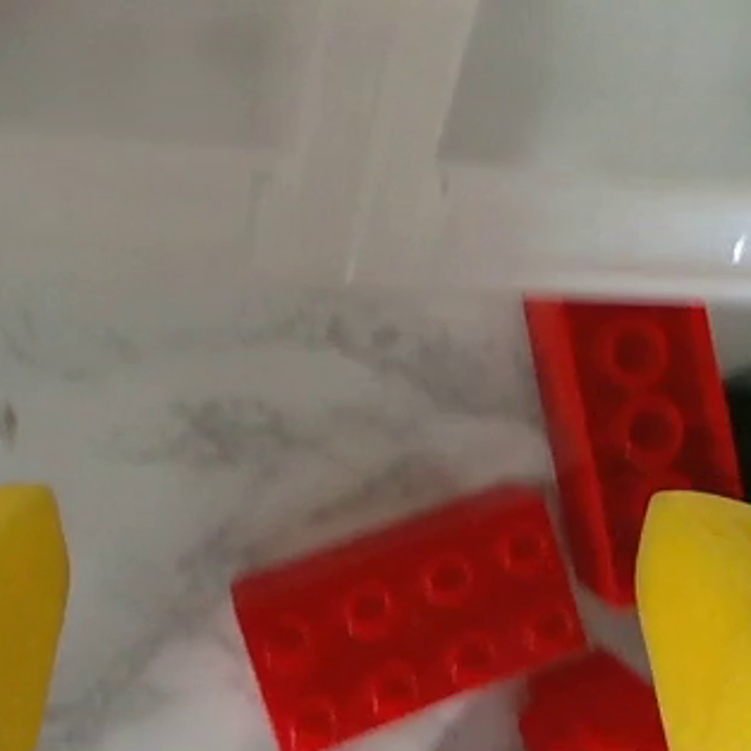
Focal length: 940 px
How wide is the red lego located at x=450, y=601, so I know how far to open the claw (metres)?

0.032m

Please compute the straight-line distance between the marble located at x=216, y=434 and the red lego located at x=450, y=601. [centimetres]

5.7cm

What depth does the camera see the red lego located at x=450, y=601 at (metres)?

0.175m

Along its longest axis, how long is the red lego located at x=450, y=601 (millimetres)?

62mm

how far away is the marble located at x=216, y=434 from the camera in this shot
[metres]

0.193m

